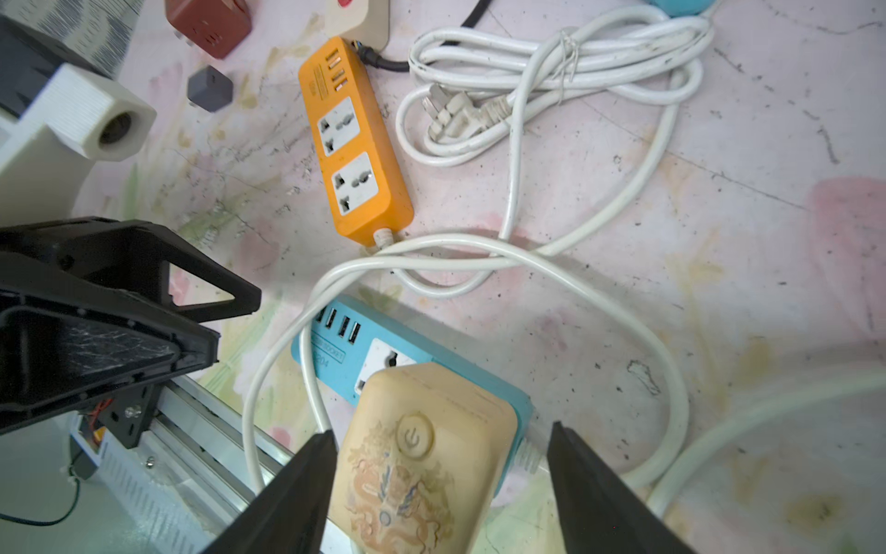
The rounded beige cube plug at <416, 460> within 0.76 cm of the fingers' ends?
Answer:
no
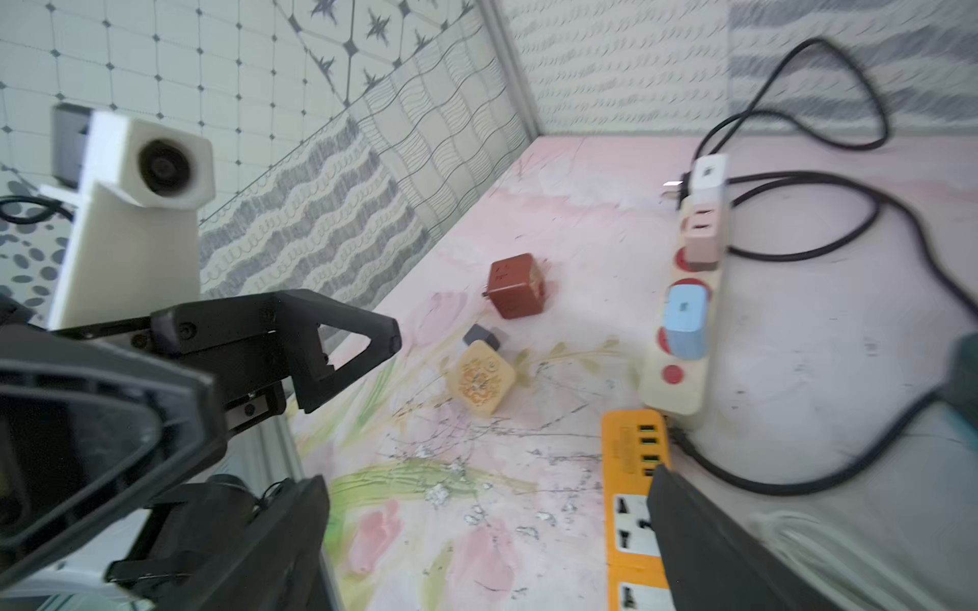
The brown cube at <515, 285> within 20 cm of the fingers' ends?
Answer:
no
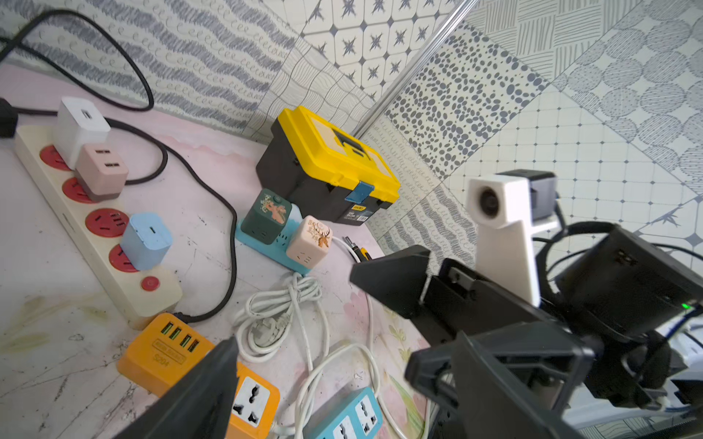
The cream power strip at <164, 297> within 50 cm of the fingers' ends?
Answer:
yes
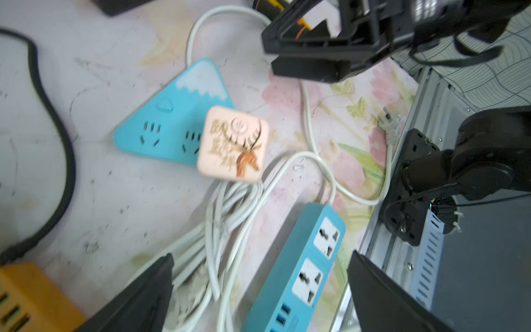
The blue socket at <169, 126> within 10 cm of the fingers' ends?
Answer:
no
